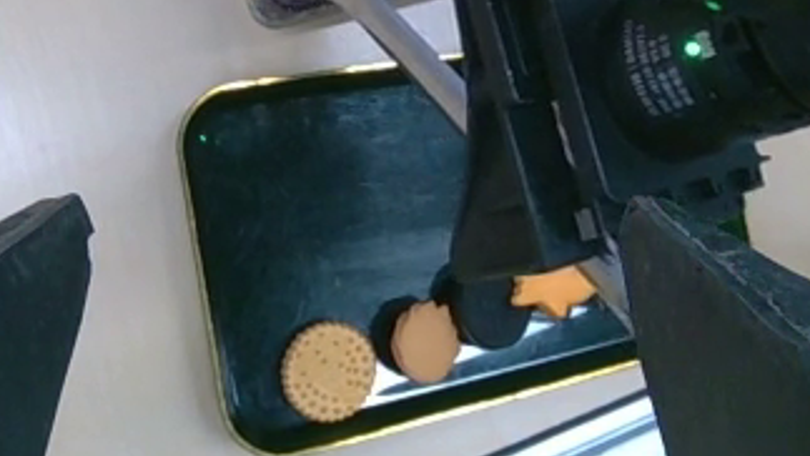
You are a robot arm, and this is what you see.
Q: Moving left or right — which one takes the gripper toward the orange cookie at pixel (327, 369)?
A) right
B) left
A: B) left
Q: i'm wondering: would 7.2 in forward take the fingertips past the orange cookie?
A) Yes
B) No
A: A) Yes
